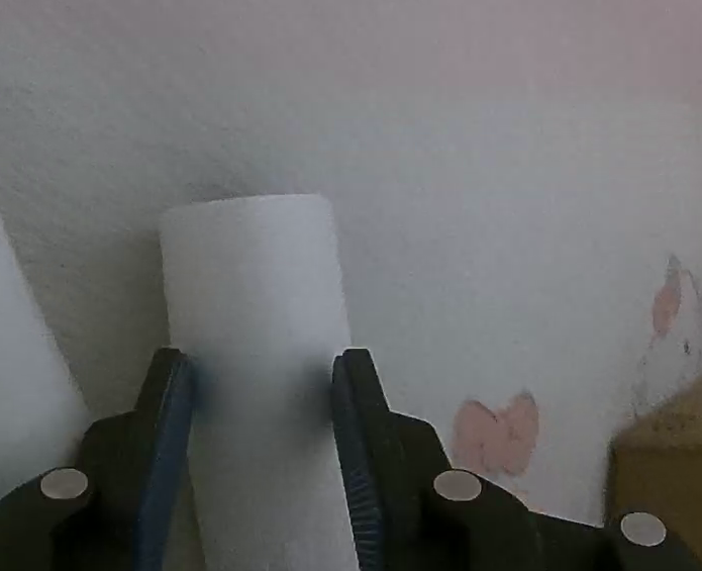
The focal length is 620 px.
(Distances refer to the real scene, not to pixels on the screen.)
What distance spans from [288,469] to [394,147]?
11.3 centimetres

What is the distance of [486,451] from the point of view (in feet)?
0.744

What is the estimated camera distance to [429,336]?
0.686 feet

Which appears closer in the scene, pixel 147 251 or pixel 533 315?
pixel 147 251

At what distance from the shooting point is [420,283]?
207 millimetres

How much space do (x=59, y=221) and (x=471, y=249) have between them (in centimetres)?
14.4

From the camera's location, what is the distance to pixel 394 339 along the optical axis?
0.199 m

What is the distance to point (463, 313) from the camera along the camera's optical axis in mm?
219

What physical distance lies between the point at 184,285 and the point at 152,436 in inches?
1.71

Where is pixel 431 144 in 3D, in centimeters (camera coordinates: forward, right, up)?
(21.0, 2.8, 4.8)

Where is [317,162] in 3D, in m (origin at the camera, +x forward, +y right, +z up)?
(0.180, -0.010, 0.036)

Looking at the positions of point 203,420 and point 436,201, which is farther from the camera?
point 436,201

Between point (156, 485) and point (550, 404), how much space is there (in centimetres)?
20.4

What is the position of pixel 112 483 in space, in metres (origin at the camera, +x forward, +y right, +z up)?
(0.081, -0.033, -0.029)

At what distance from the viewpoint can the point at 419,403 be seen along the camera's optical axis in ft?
0.675

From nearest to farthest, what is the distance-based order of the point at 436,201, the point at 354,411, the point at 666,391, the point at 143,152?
the point at 354,411
the point at 143,152
the point at 436,201
the point at 666,391

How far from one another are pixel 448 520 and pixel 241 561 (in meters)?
0.072

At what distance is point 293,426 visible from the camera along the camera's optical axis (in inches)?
5.06

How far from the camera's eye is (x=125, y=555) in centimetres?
7.1

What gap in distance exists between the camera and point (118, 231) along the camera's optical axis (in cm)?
14.2

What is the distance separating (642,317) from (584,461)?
87 millimetres

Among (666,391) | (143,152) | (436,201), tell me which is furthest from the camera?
(666,391)

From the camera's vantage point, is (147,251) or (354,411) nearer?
(354,411)
